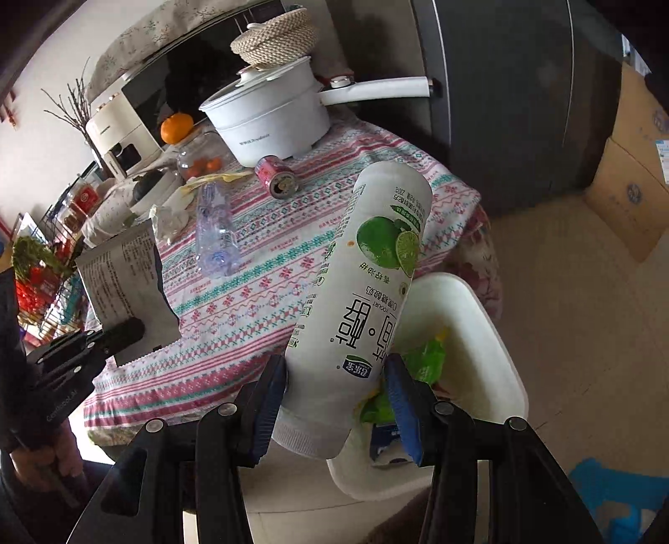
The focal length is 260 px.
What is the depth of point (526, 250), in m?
0.534
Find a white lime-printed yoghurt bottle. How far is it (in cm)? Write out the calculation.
Pixel: (359, 301)
Opposite edges: (308, 295), (397, 324)
Apparent size = sqrt((397 - 308)^2 + (324 - 295)^2) = 94 px
True size: about 4.3 cm
Depth = focal length * true size / apparent size = 260 * 4.3 / 94 = 11.9 cm
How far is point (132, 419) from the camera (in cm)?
26.2
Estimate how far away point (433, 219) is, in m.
0.261
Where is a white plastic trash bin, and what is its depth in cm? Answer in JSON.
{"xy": [480, 335], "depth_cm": 26.9}
